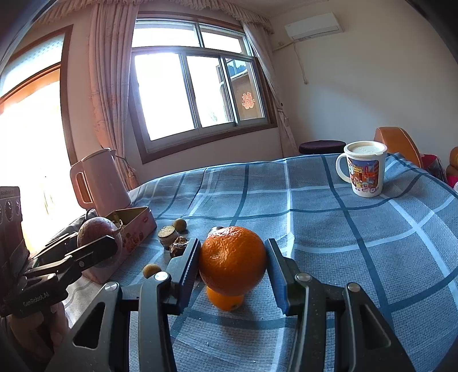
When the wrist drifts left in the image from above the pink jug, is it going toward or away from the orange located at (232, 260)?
Away from.

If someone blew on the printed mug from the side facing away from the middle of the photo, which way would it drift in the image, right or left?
Left.

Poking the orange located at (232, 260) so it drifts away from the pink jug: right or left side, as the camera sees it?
Left.

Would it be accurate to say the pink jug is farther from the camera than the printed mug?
Yes.

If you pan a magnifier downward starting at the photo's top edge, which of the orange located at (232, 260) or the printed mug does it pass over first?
The printed mug.

